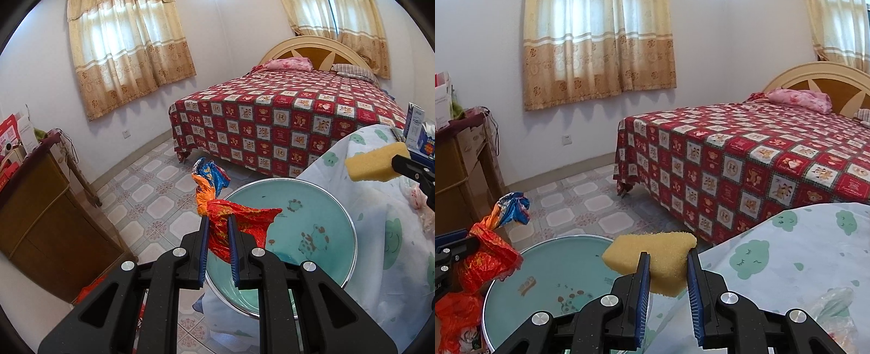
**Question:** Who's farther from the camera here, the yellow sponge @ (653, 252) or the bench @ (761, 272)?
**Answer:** The bench.

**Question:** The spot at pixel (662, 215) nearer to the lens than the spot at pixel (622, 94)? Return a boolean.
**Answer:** true

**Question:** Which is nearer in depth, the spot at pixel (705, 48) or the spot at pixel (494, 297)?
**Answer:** Going with the spot at pixel (494, 297).

